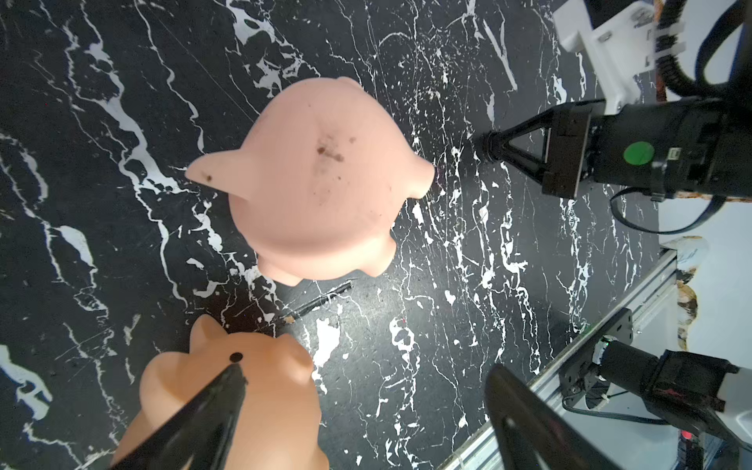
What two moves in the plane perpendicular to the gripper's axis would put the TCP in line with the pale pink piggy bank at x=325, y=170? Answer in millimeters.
20 mm left / 55 mm up

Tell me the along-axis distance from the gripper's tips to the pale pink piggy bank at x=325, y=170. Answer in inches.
2.4 in

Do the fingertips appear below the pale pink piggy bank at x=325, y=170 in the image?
yes

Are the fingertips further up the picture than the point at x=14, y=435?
yes

